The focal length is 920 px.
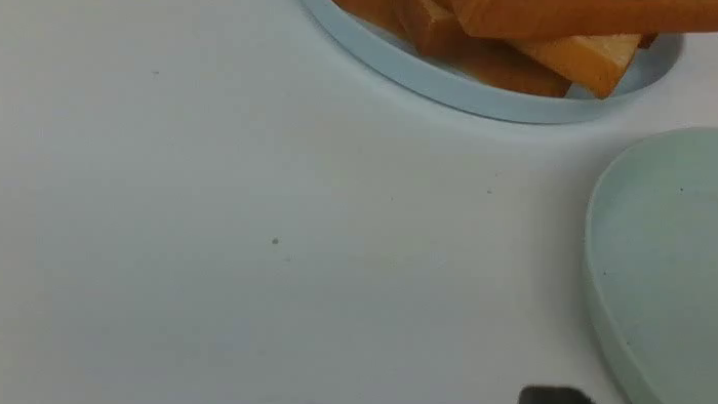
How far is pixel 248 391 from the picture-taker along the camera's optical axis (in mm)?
259

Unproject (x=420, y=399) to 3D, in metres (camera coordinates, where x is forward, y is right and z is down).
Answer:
(0.273, 0.018, 0.058)

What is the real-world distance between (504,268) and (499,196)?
36 mm

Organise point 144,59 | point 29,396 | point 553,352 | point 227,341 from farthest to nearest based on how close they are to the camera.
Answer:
point 144,59
point 553,352
point 227,341
point 29,396

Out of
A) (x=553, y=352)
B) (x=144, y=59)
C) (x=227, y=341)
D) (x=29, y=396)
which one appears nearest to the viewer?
(x=29, y=396)

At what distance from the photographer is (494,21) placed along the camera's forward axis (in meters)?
0.315

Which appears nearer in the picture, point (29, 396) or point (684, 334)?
point (29, 396)

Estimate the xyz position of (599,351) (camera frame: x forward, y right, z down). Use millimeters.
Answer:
(303, 77, 48)

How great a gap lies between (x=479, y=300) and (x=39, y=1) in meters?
0.200

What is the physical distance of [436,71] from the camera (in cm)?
36.1

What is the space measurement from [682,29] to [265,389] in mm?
207

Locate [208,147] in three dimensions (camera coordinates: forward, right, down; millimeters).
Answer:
(322, -53, -19)

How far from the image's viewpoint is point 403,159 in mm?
346

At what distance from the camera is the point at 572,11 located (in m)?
0.324

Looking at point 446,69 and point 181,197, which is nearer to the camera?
point 181,197

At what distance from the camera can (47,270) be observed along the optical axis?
26.7 centimetres

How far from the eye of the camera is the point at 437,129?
14.36 inches

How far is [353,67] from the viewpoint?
0.378 m

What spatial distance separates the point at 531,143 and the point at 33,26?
7.78 inches

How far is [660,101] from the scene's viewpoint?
0.425 metres

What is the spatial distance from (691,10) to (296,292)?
18.0 cm

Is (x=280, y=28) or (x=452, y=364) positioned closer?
(x=452, y=364)

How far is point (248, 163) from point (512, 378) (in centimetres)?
11.5
